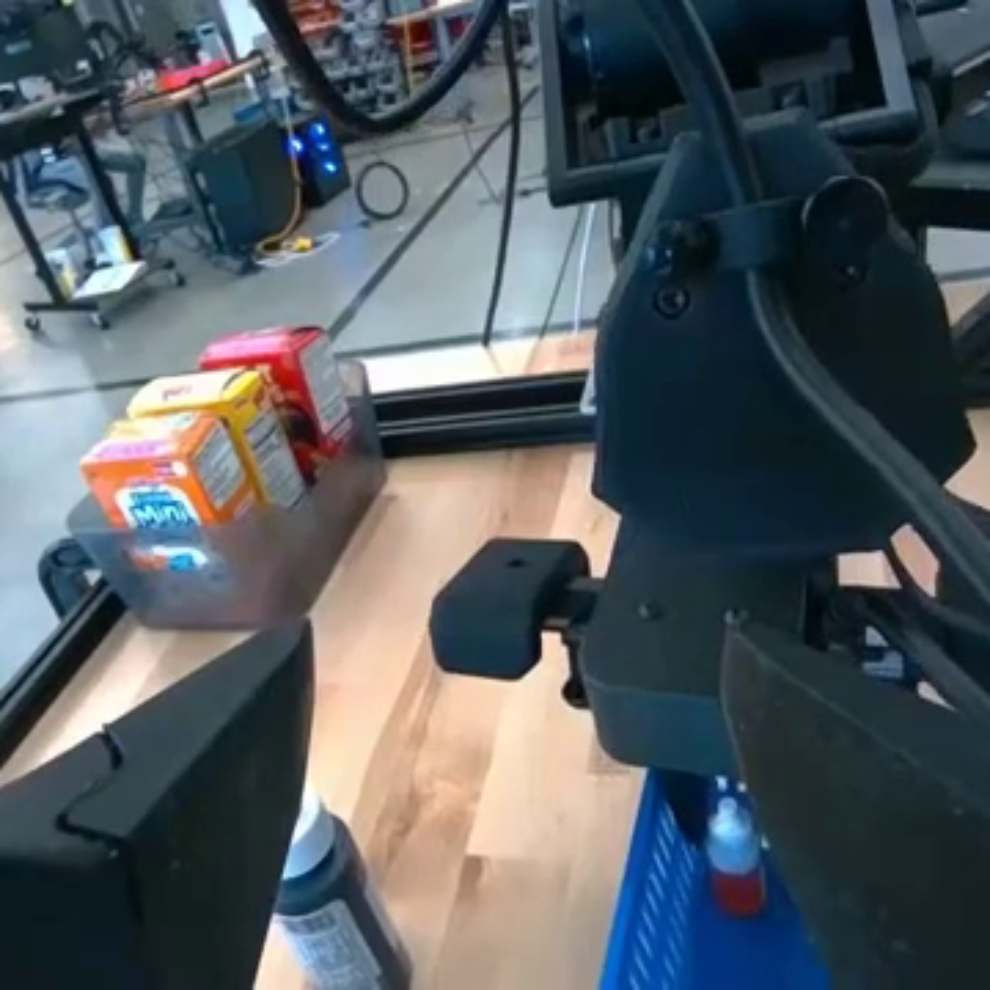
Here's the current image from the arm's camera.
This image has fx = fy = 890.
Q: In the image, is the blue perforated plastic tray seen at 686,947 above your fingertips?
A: No.
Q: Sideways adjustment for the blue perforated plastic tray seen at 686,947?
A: Approximately 7.3 cm right.
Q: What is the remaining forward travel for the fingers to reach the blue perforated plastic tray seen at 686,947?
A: About 13.5 cm.
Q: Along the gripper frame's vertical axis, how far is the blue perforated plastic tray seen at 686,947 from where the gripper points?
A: Go 18.9 cm down.
